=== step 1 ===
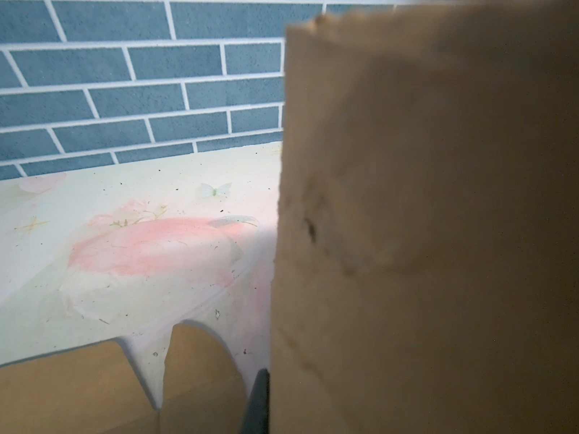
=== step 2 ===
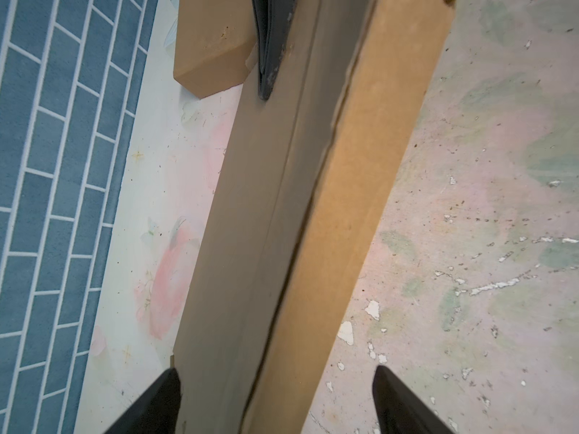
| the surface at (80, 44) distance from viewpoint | 0.415 metres. |
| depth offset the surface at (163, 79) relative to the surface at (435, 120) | 0.204 metres. |
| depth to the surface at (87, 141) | 0.433 metres. |
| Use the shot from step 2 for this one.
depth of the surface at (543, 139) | 0.210 metres. |
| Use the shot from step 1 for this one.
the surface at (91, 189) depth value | 0.302 metres. |
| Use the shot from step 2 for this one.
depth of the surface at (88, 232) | 0.445 metres. |
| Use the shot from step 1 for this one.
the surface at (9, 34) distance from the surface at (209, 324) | 0.385 metres. |
